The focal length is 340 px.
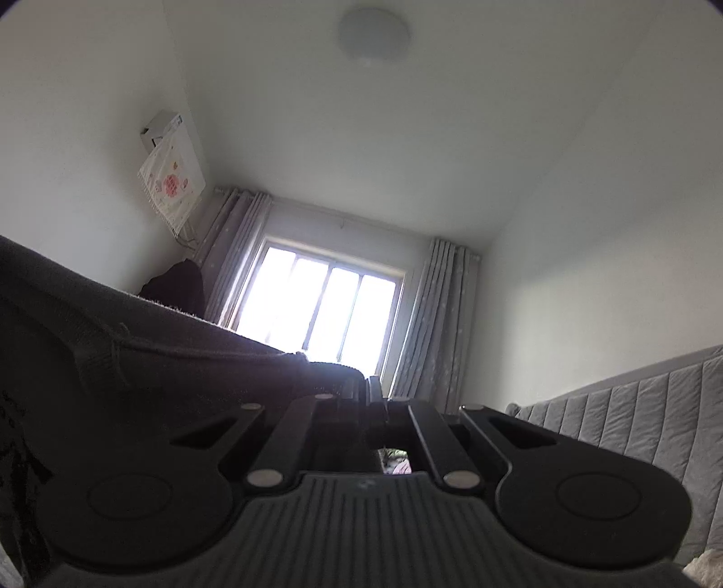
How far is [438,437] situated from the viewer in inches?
3.06

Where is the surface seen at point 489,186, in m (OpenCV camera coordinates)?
(0.971, -0.885, 2.358)

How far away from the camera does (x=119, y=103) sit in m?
1.406

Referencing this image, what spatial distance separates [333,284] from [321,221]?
0.624 metres

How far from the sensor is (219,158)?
2.748 meters

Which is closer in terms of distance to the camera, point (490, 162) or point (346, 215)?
point (490, 162)

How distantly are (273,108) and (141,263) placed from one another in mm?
1581

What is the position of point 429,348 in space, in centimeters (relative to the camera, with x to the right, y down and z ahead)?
(54.3, 38.8, 269.8)

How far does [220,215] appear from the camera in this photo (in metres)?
2.985

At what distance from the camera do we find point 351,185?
2780mm

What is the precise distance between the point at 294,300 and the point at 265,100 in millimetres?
1748

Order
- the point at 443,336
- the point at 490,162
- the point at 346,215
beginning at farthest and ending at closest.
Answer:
the point at 346,215
the point at 443,336
the point at 490,162

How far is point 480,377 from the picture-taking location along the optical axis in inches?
94.99

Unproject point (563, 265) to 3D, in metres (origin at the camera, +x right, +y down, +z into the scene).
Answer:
(1.130, -0.199, 1.651)

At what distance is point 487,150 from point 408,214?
1.012 m

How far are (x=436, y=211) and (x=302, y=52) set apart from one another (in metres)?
1.704

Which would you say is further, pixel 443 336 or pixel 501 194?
pixel 443 336

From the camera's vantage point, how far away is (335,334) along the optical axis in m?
2.958

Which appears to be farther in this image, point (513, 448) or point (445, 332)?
point (445, 332)

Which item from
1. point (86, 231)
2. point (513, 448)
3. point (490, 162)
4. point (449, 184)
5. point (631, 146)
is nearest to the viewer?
point (513, 448)

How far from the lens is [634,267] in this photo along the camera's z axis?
1050 millimetres

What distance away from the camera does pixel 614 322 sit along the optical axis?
3.626ft

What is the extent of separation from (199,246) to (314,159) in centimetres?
134.0
